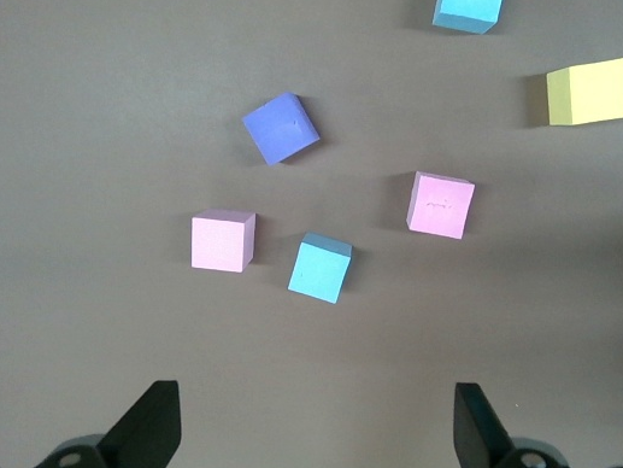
Question: Would a 4.2 cm slot accommodate the small pink matte foam cube at 440,203 widthwise? Yes or no?
Answer: No.

Question: Set the gripper width for the purple block at 282,130: how wide is it, in centimetres?
Answer: 6.2

Question: Please report the distance between the lens and the yellow cube at 589,92. [centimetres]
Answer: 48.7

